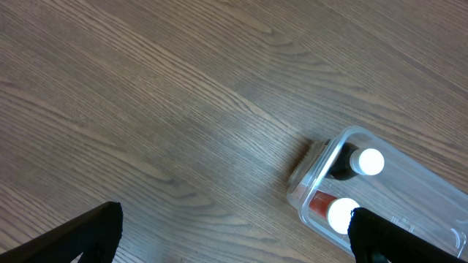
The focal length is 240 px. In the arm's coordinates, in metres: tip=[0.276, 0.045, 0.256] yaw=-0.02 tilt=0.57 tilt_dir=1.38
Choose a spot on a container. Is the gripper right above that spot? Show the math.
Container: pixel (405, 193)
Where the gripper would land: (215, 172)
Offset right in the image ≈ 0.308 m
Offset up in the image ≈ -0.036 m
Image right, in the arm's axes = (cos(yaw), sin(yaw)) = (cos(-0.02), sin(-0.02)) = (1.000, -0.020)
Image up, in the arm's axes = (-sin(yaw), cos(yaw)) = (0.020, 1.000)
Move = offset right × image right + offset up × image up = 0.308 × (1.000, -0.020) + (-0.036) × (0.020, 1.000) = (0.307, -0.042) m
New position = tip + move = (0.276, 0.045) + (0.307, -0.042) = (0.583, 0.003) m
Length of the move = √(0.307² + (-0.042)²) = 0.310 m
Lined up (within 0.02 m)? 0.310 ≥ 0.02, so no
